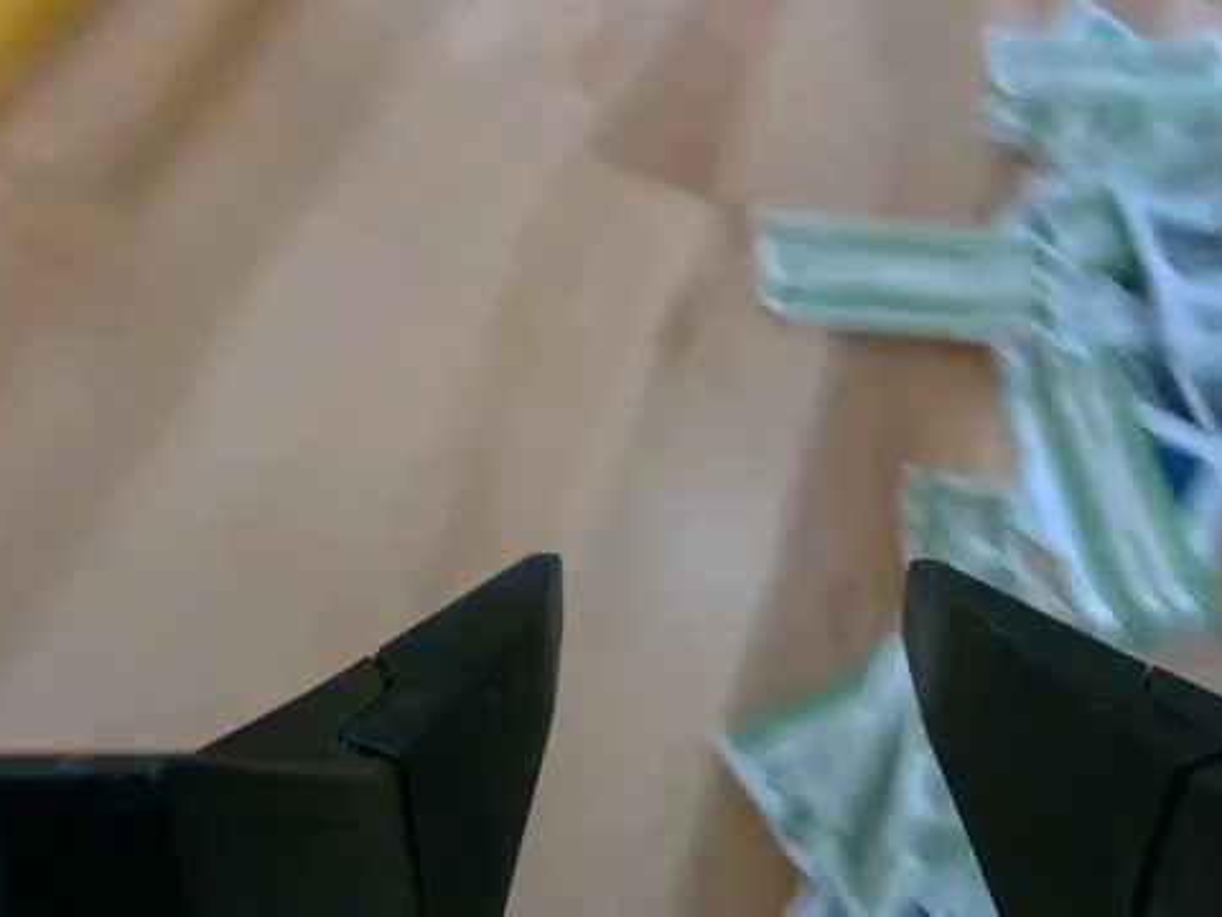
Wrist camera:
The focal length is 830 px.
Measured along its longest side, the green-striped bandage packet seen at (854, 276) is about 8 cm.
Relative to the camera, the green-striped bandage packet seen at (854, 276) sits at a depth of 23 cm.
